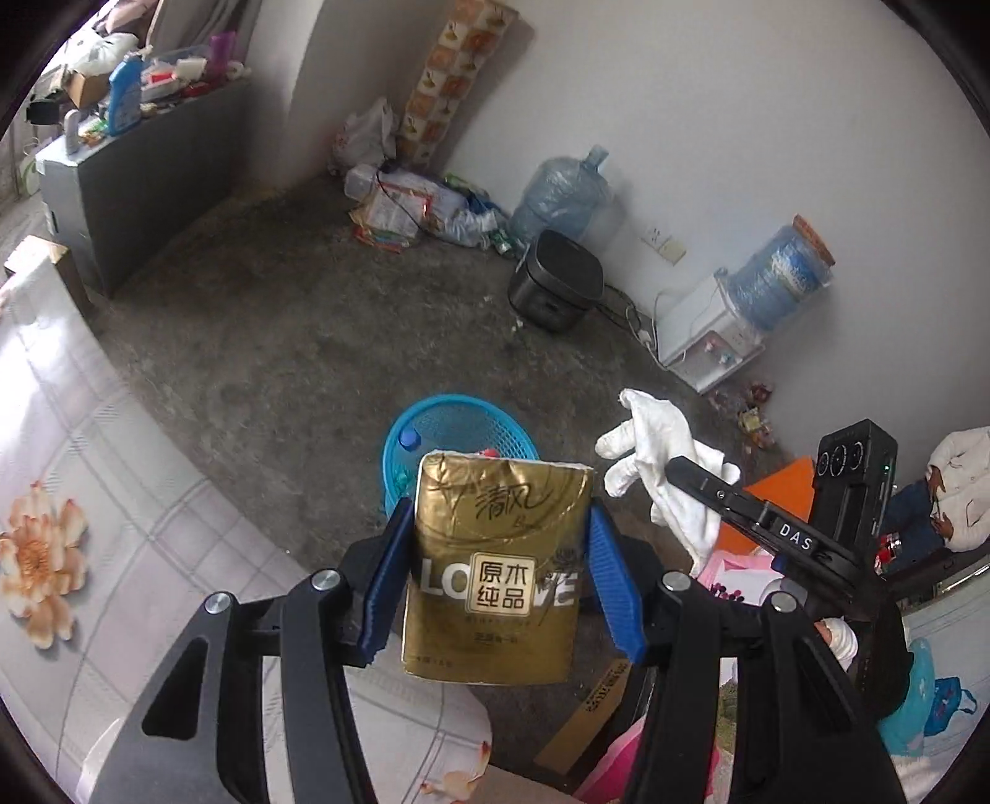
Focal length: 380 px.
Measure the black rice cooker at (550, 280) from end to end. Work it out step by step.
True span ≈ 23.6 cm
Edges: (520, 261), (592, 307)
Apparent span = √((592 − 520)² + (307 − 261)²) = 85 px
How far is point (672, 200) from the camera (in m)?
1.093
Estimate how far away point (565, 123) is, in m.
1.023
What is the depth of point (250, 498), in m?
0.570
